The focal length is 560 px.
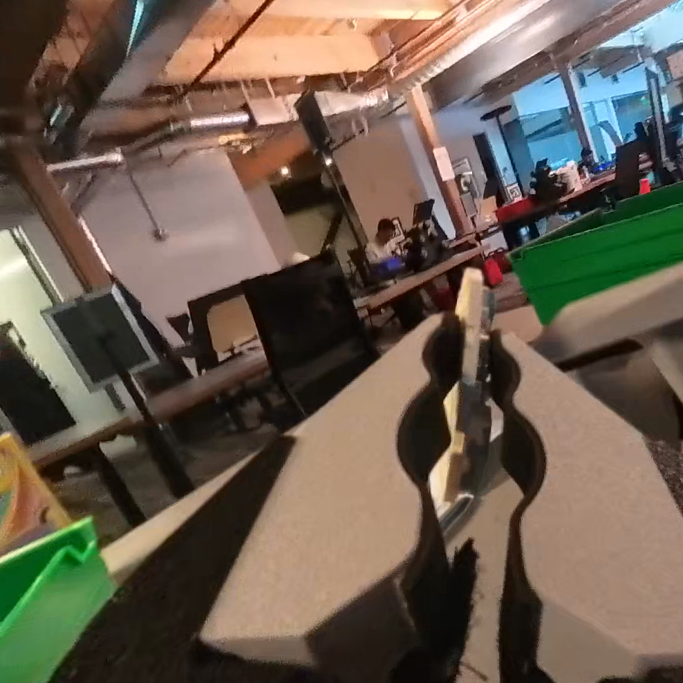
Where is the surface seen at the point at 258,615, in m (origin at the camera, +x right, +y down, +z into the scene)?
(-0.009, 0.033, 0.068)

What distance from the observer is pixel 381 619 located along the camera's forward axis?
0.066 metres

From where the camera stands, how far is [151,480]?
4571 mm

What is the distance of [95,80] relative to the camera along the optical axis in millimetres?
4565

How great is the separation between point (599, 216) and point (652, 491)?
2.530ft

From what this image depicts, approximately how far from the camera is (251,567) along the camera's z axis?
7.5 centimetres

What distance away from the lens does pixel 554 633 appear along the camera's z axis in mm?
62

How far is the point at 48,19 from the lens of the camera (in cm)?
402.6

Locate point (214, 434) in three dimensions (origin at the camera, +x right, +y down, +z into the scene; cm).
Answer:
(-104.9, 85.2, 522.9)

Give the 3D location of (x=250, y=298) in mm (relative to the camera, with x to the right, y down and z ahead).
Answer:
(-309, -146, 2231)

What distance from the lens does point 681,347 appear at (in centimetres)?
14.7

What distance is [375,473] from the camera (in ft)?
0.288

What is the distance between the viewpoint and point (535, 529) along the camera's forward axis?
2.84 inches
